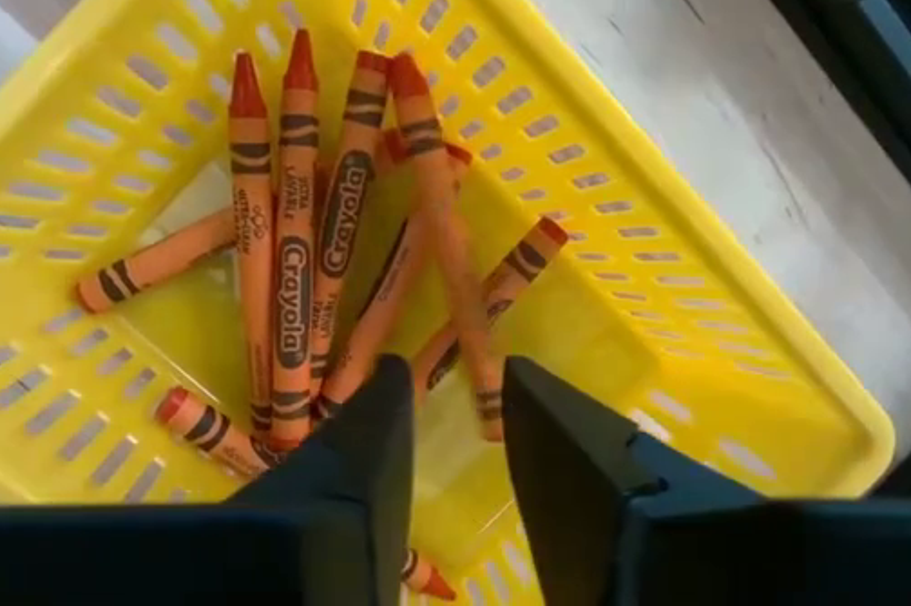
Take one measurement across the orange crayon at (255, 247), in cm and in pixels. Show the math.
Actual size ≈ 8.4 cm
Endpoints: (246, 54), (264, 432)
Apparent size = sqrt((264 - 246)^2 + (432 - 54)^2) = 378 px
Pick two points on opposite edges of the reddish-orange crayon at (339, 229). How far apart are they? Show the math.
Actual size ≈ 6.9 cm
Endpoints: (311, 365), (377, 55)
Apparent size = sqrt((377 - 311)^2 + (365 - 55)^2) = 317 px
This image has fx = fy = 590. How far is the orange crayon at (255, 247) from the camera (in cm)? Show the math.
Depth = focal length * actual size / apparent size = 590 * 8.4 / 378 = 13.1 cm
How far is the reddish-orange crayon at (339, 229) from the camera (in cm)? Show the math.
Depth = focal length * actual size / apparent size = 590 * 6.9 / 317 = 12.8 cm
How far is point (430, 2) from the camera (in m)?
0.102
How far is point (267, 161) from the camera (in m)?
0.124
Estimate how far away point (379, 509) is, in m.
0.061
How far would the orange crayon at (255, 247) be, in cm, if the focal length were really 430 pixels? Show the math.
Depth = focal length * actual size / apparent size = 430 * 8.4 / 378 = 9.6 cm
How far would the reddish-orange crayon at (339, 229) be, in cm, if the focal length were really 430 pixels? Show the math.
Depth = focal length * actual size / apparent size = 430 * 6.9 / 317 = 9.4 cm
